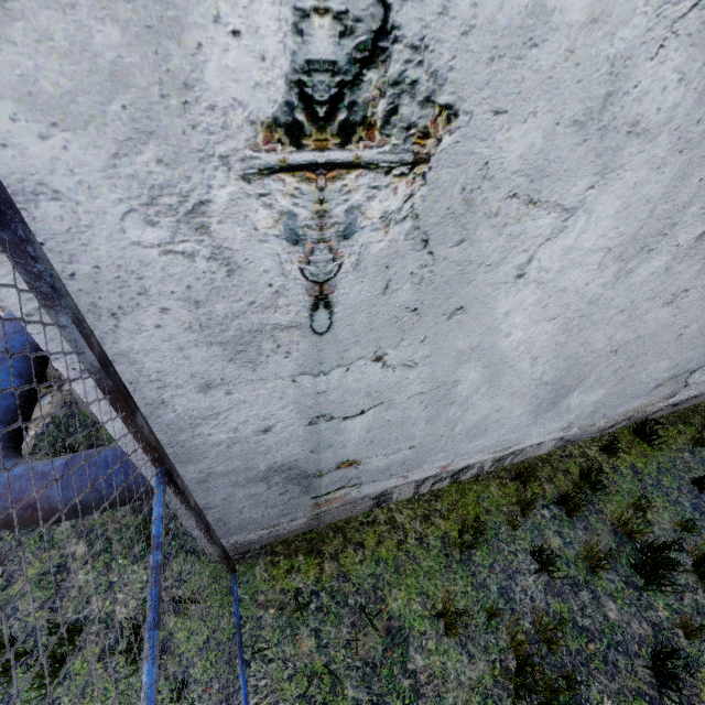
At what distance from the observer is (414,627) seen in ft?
11.6

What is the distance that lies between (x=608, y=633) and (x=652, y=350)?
2925 millimetres

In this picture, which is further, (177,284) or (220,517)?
(220,517)

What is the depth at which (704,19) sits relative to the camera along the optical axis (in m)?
1.39

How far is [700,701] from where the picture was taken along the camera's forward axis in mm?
3281

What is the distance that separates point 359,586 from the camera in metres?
3.74

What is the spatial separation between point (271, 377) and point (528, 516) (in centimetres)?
383

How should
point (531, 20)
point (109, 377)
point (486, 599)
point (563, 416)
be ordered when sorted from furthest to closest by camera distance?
point (563, 416) > point (486, 599) > point (109, 377) > point (531, 20)

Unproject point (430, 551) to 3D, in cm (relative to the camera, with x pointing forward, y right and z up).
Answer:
(402, 89, -227)

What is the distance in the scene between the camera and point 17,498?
296 centimetres

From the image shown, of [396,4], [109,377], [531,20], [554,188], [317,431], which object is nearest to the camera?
[396,4]

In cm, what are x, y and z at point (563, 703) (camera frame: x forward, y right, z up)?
(321, 192, -320)

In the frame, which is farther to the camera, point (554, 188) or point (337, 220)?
point (554, 188)

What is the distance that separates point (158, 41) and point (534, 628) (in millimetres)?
5092

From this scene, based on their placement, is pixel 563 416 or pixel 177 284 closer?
pixel 177 284

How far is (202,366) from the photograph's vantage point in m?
1.82

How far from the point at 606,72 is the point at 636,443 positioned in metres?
5.52

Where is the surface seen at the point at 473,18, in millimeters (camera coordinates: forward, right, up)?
(1147, 393, 1088)

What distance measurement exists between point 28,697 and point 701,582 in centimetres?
678

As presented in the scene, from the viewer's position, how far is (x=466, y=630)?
3.54 meters

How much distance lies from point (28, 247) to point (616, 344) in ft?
13.2

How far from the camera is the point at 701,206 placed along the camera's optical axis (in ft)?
7.27

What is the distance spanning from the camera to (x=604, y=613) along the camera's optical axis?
146 inches
